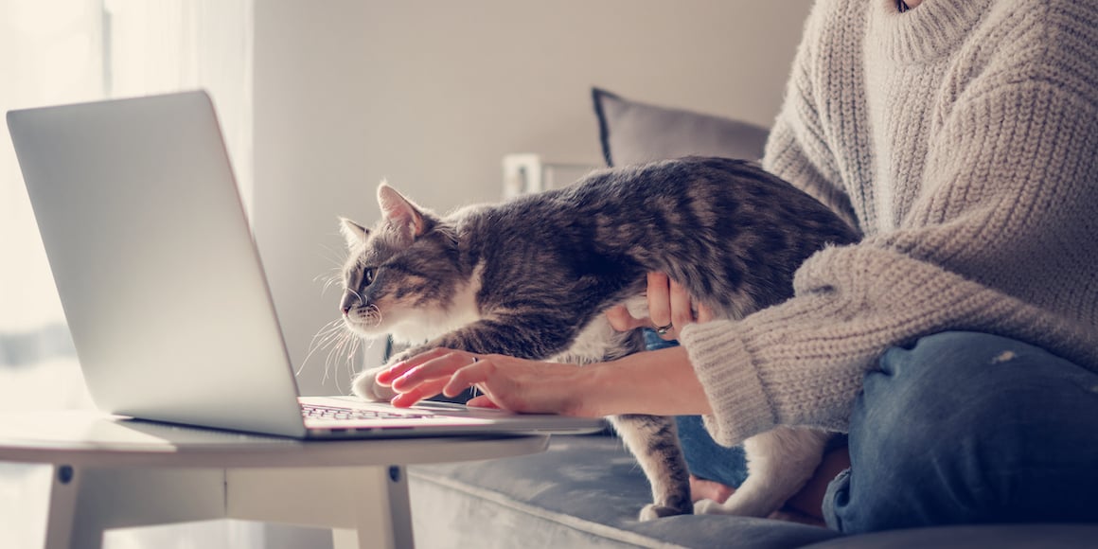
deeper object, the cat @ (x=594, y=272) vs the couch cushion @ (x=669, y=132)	couch cushion
